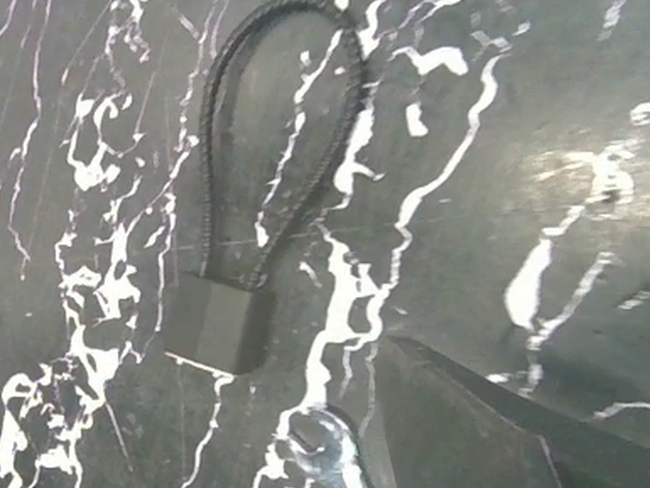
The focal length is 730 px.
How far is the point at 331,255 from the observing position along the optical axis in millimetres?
265

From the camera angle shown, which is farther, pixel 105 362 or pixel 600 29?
pixel 105 362

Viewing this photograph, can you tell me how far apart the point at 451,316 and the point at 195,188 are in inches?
4.30

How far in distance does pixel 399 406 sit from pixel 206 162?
170 millimetres

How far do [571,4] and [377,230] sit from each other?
0.293 feet

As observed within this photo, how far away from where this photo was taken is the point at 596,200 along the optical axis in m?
0.233

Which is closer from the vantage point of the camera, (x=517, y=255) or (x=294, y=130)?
(x=517, y=255)

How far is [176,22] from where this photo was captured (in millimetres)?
293

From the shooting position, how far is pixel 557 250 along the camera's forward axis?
0.776ft

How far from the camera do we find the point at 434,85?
25.2 centimetres

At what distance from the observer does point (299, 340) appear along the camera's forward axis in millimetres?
268

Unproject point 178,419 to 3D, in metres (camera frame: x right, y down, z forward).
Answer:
(-0.059, 0.071, 0.288)

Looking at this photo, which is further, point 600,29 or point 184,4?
point 184,4

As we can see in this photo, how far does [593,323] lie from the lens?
0.762 ft

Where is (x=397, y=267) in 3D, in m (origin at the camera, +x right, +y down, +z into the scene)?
(0.023, 0.008, 0.255)

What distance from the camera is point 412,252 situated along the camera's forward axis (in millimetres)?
253

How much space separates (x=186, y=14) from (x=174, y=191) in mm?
72

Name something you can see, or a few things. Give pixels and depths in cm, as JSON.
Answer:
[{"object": "small silver wrench", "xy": [357, 478], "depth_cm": 25.8}]
